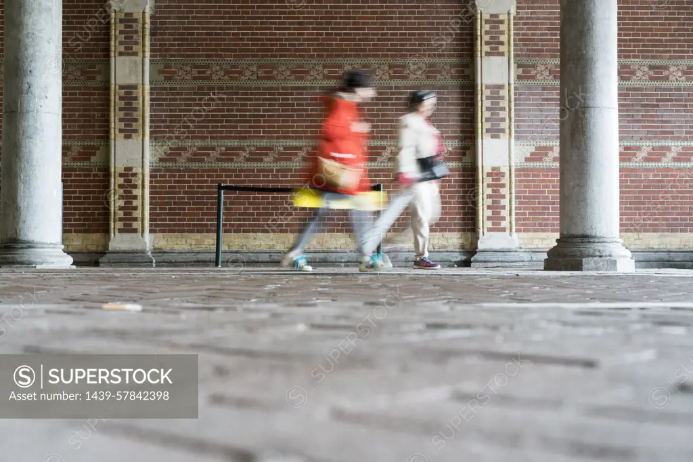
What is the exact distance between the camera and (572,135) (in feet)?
47.8

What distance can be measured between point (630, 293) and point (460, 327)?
3264 mm

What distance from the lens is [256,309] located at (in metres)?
5.09

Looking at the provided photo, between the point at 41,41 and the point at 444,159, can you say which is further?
the point at 444,159

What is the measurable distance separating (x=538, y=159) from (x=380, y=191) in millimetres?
6777

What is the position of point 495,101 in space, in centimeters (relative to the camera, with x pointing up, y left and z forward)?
(184, -211, 2061)

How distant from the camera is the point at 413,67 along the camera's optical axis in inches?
827

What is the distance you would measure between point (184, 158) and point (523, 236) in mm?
4978

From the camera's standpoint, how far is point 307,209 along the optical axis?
69.1 ft

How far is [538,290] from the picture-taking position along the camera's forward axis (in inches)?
299

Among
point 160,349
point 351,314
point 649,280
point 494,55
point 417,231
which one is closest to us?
point 160,349

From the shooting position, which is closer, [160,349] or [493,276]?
[160,349]

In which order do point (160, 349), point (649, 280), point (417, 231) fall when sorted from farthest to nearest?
point (417, 231), point (649, 280), point (160, 349)

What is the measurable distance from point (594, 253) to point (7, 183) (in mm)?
6103

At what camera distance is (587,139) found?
568 inches

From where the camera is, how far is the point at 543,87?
21000 mm

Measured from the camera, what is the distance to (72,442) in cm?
181

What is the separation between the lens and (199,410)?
209 centimetres

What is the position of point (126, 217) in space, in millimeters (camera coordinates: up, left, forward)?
(196, 3098, 20500)

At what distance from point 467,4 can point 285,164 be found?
11.5 ft

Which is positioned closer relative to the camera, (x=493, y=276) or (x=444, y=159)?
(x=493, y=276)

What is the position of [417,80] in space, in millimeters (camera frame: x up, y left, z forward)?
(2181, -1034, 21047)

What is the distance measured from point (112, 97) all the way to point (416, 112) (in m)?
8.47
